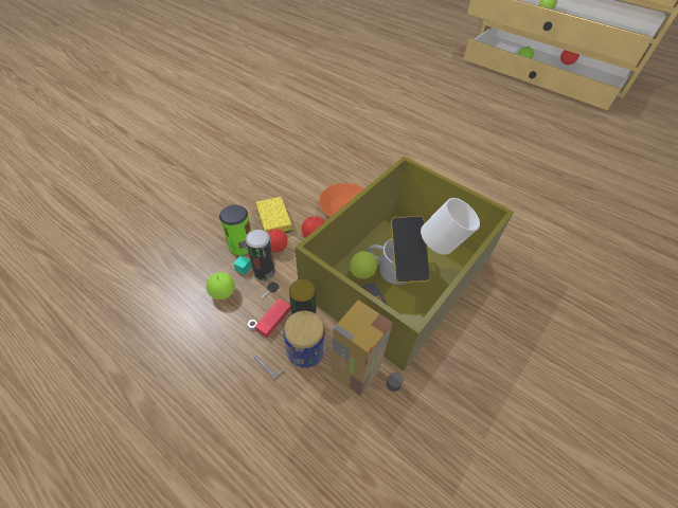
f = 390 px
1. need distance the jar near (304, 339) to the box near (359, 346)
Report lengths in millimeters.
151 mm
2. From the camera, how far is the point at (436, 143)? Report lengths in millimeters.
1323 mm
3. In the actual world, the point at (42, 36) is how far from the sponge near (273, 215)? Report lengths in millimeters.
1572 mm
